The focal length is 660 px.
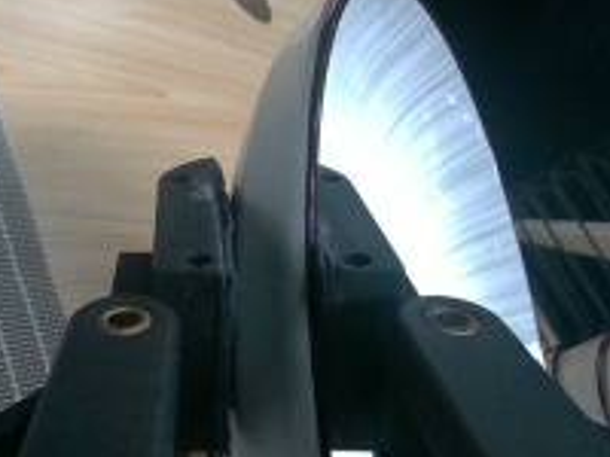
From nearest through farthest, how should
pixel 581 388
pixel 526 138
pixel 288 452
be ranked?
pixel 288 452, pixel 581 388, pixel 526 138

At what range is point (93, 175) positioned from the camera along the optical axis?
0.249m

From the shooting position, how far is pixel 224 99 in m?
0.359

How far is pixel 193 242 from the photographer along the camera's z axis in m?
0.089

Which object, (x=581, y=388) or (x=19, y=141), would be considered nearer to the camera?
(x=19, y=141)

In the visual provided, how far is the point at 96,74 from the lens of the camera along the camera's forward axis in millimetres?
280

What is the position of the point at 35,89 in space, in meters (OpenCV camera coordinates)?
(-0.105, -0.054, 0.244)

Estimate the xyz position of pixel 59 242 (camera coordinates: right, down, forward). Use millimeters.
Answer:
(-85, 5, 220)

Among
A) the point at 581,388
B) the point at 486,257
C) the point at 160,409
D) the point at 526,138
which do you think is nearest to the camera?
the point at 160,409

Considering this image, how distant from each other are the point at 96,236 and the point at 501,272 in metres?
0.138

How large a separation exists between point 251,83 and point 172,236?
0.317 meters

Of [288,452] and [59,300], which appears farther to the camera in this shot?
[59,300]

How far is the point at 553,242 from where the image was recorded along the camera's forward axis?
1.560 feet

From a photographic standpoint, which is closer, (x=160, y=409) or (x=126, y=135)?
(x=160, y=409)

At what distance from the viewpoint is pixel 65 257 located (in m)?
0.219

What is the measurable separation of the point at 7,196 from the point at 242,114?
6.99 inches

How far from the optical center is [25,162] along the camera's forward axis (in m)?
0.224

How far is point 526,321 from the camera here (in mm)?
226

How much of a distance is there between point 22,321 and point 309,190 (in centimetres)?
13.9

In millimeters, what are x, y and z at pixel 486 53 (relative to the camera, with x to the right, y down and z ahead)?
(363, -361, 1424)

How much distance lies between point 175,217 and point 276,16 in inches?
16.14

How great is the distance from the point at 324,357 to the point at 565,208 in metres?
0.416

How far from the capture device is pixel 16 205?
0.694 feet
